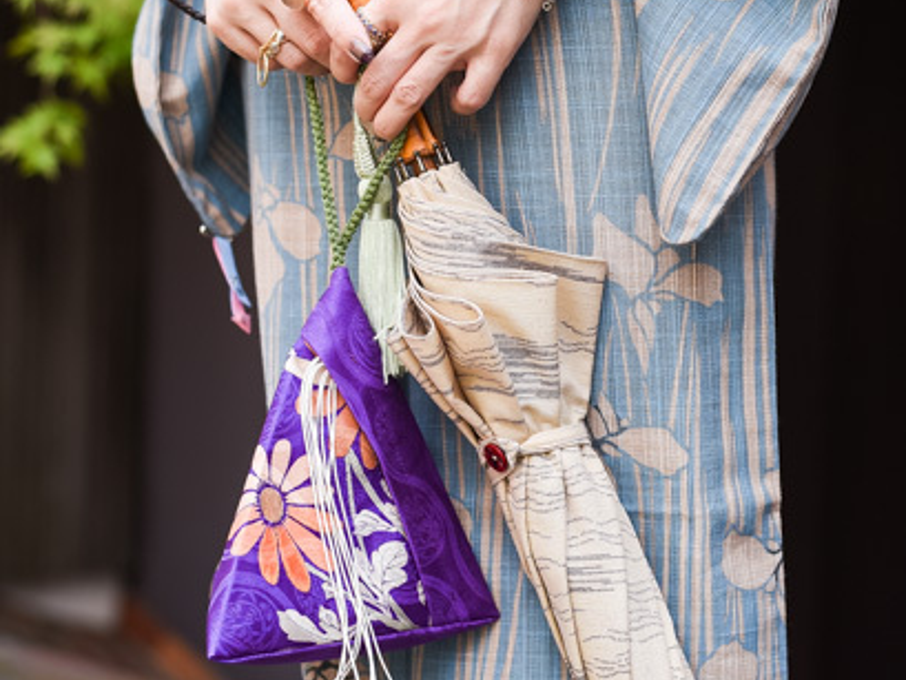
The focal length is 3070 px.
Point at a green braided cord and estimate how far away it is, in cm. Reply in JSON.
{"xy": [328, 187], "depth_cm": 166.8}
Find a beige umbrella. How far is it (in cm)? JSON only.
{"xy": [559, 490], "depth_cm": 160.2}
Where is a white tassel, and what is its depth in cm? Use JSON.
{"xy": [335, 532], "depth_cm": 159.2}
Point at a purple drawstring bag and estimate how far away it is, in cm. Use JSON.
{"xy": [342, 508], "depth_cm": 159.8}
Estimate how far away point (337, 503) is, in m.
1.60
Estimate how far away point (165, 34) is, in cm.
180.0
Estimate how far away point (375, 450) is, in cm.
161.3
